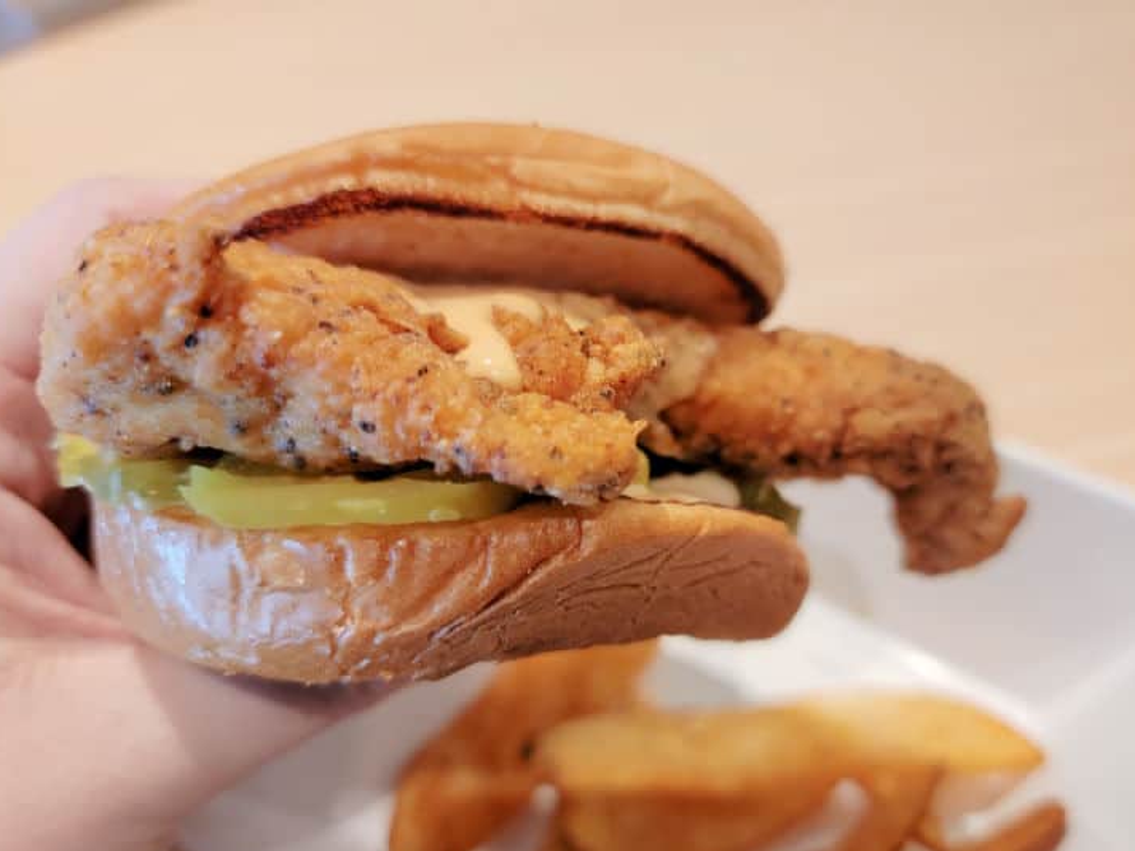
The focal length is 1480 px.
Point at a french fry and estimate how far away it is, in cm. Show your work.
Position in the image: (777, 746)
Edges: (542, 756), (1035, 746)
Span in pixels = √((1035 - 542)² + (756 - 746)²) = 493 px
True span ≈ 10.0 cm
Depth = focal length · true span / span in pixels = 1480 · 10.0 / 493 = 30.0 cm
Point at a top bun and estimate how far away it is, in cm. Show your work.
Position in the image: (510, 214)
Edges: (185, 200), (778, 252)
Span in pixels = √((778 - 185)² + (252 - 200)²) = 595 px
True span ≈ 9.3 cm
Depth = focal length · true span / span in pixels = 1480 · 9.3 / 595 = 23.1 cm
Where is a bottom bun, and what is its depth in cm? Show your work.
Position in the image: (442, 585)
Edges: (112, 595), (805, 576)
Span in pixels = √((805 - 112)² + (595 - 576)²) = 693 px
True span ≈ 9.9 cm
Depth = focal length · true span / span in pixels = 1480 · 9.9 / 693 = 21.1 cm
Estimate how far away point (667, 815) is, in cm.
28.6
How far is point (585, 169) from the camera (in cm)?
23.4
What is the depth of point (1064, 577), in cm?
33.5
